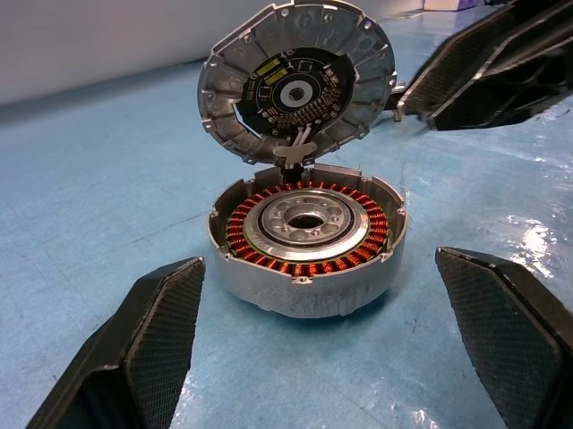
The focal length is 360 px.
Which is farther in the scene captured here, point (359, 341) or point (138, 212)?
point (138, 212)

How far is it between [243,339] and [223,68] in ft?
0.379

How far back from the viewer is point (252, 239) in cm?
16.0

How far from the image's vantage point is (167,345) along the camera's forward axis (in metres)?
0.076

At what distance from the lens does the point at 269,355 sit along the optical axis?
14.5 centimetres

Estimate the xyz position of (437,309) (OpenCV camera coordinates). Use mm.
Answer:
(69, 43, 161)

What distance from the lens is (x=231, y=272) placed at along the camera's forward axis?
148 mm

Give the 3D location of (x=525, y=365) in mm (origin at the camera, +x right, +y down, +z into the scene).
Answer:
(46, 29, 67)

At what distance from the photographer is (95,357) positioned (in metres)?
0.061

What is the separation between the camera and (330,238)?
0.516ft

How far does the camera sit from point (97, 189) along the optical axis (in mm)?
250

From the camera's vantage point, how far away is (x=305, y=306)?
140 millimetres

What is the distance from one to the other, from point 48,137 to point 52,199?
12.1 centimetres

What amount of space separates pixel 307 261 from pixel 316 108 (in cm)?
7.5

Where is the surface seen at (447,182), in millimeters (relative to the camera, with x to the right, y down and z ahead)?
(111, -24, 244)

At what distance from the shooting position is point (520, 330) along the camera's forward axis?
0.069m

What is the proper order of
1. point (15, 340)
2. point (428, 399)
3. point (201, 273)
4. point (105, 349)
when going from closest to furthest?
point (105, 349) < point (201, 273) < point (428, 399) < point (15, 340)

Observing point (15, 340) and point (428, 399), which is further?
point (15, 340)

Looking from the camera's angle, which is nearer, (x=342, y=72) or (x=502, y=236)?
(x=342, y=72)

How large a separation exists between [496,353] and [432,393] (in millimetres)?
67

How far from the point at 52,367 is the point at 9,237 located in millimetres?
106

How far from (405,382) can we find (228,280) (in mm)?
81

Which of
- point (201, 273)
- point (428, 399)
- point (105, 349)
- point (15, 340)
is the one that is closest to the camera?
point (105, 349)
